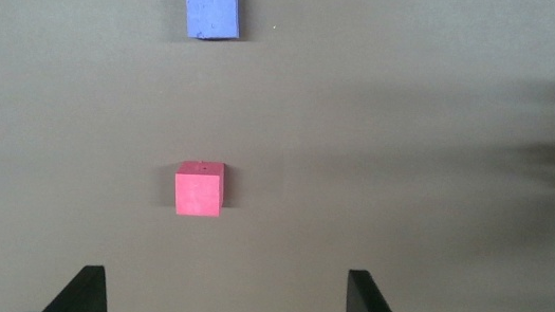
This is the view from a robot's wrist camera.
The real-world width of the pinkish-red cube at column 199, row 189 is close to 6.7 centimeters.
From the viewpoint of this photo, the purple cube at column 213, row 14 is 50.1 centimeters away.
